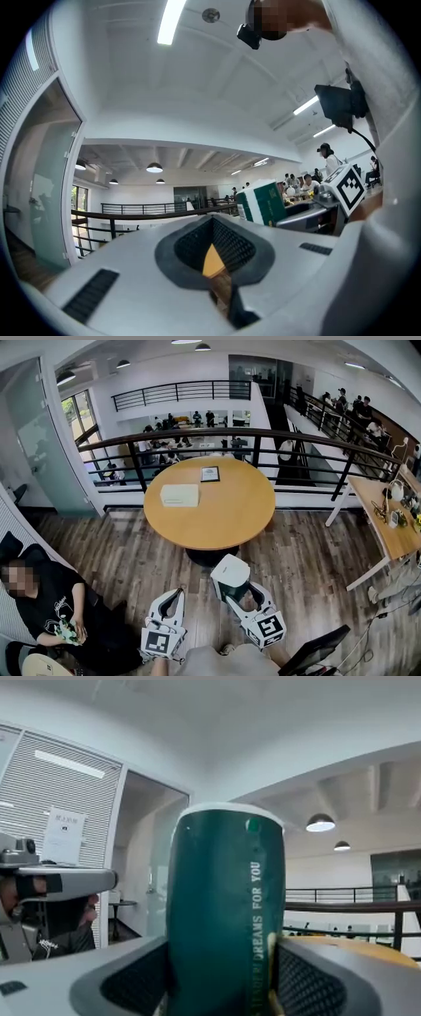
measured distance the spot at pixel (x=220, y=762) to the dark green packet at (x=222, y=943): 2.31 meters
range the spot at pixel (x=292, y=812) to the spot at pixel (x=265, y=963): 5.25 meters
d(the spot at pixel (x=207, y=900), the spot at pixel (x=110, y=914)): 4.25 meters
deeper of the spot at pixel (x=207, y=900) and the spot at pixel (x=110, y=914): the spot at pixel (x=110, y=914)
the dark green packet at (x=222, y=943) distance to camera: 0.08 meters
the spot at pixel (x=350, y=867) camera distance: 4.47 meters
